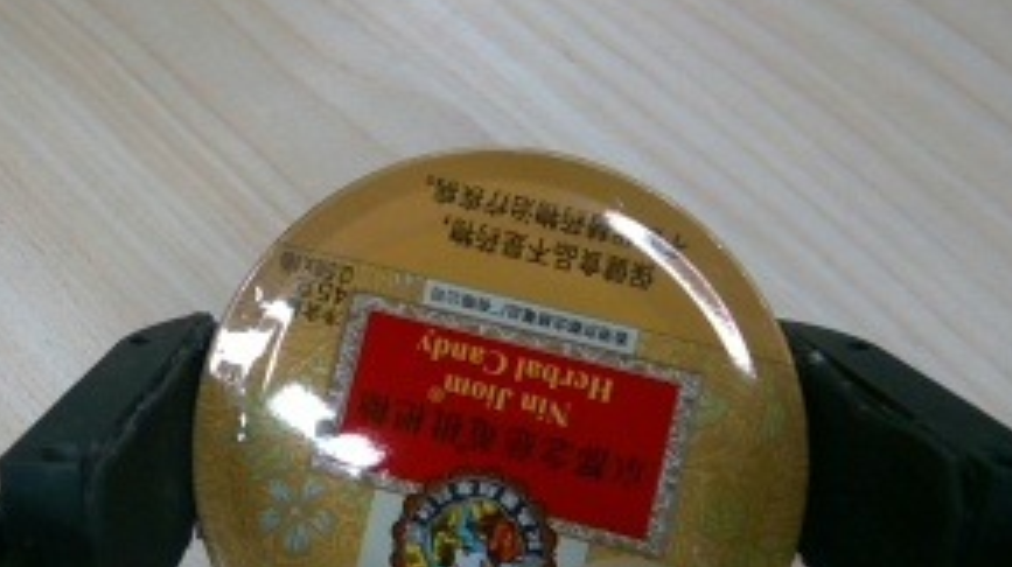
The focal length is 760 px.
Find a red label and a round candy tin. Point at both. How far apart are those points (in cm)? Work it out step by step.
Red label: pixel (474, 400), depth ~ 7.6 cm
Round candy tin: pixel (498, 439), depth ~ 7.5 cm
Difference across the image ~ 0.4 cm
Depth difference = 7.6 - 7.5 = 0.1 cm
Total distance = sqrt(difference across the image**2 + depth difference**2) = sqrt(0.4**2 + 0.1**2) = 0.4 cm
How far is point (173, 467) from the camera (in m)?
0.077
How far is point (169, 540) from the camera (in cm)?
7.7
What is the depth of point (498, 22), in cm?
18.0
